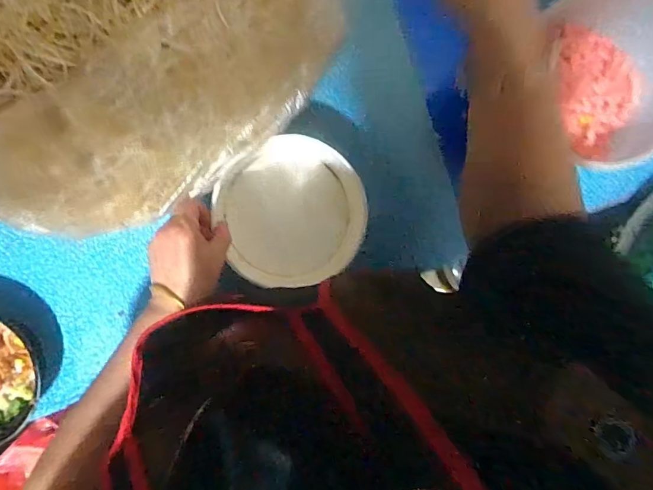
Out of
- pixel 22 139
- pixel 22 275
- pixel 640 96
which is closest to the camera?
pixel 22 139

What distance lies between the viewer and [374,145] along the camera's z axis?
20.16 inches

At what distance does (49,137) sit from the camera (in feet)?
1.128

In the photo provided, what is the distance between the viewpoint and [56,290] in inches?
19.13

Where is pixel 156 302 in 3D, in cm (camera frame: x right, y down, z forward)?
(-15.0, 5.1, 36.6)

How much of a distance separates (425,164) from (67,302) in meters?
0.450

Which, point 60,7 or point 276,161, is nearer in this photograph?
point 60,7

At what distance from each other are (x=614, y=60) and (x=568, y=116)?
68 mm

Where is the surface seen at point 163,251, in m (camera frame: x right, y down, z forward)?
(-0.144, 0.006, 0.368)

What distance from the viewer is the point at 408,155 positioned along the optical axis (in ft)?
1.658

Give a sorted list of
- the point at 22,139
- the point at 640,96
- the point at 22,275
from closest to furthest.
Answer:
the point at 22,139, the point at 640,96, the point at 22,275

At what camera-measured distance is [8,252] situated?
1.551 ft

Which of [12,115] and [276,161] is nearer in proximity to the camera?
[12,115]

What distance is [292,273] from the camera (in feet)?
1.582

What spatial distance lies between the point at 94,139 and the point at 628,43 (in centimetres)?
50.4

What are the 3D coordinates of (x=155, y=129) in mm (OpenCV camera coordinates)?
(-149, -100, 360)

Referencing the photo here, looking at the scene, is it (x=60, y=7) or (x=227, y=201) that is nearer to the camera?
(x=60, y=7)

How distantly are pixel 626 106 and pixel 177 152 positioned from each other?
44.1cm

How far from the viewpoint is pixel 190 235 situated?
0.364 meters

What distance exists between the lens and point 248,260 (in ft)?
1.554

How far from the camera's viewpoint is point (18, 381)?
46.8cm

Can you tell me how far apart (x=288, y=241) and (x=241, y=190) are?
0.255ft

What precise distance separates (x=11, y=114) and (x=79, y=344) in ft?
0.913
